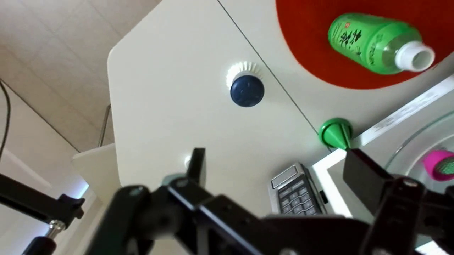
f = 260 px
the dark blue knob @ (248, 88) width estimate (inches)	2.3
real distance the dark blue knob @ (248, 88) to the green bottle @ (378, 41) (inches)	7.6
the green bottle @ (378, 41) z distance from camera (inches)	12.4
